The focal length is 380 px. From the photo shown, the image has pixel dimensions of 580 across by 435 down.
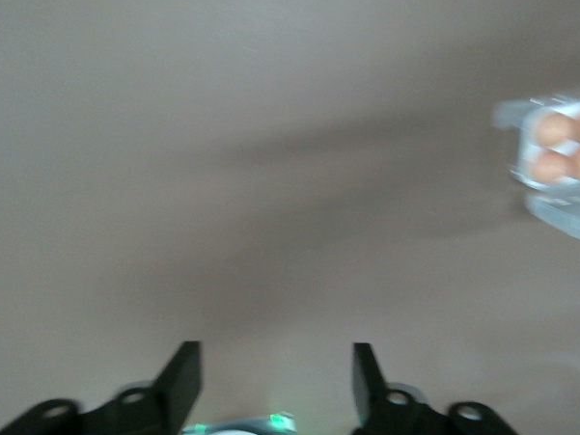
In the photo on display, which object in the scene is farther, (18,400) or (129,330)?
(18,400)

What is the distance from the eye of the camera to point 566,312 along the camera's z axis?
572 millimetres

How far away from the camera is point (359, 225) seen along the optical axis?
50.4 cm

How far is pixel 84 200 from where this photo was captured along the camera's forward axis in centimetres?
48.2

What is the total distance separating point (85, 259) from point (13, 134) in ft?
0.579

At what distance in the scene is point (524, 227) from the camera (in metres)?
0.511

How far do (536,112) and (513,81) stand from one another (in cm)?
4.6

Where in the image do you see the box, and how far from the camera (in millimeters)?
[567, 150], 436 millimeters

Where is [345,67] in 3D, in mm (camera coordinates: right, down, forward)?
(63, -172, 427)

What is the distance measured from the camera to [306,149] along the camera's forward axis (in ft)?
1.517

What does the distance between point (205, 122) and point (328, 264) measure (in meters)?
0.250

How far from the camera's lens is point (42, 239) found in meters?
0.502

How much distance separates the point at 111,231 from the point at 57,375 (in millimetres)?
277

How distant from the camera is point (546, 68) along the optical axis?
431 mm

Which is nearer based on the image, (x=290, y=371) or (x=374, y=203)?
(x=374, y=203)

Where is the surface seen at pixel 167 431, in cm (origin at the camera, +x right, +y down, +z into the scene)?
(-3.9, 6.9, 12.0)

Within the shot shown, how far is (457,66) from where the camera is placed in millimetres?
428

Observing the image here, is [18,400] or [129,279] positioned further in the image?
[18,400]
